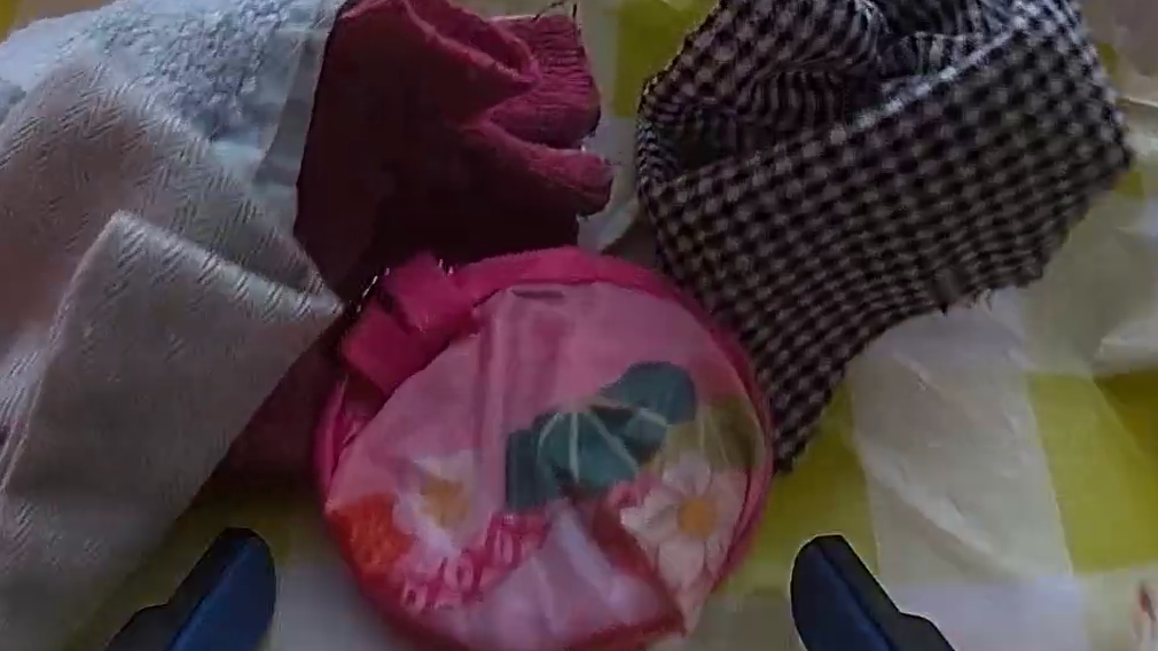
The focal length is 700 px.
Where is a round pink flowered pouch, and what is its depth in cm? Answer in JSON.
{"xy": [542, 465], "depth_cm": 10.4}
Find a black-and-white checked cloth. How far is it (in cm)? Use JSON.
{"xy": [874, 146], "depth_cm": 9.1}
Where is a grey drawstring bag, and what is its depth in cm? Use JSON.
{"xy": [83, 295], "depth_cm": 8.0}
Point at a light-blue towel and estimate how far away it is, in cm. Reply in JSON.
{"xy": [141, 53], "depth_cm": 9.5}
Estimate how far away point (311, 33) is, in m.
0.101
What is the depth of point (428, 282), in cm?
11.9
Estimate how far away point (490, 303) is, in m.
0.117
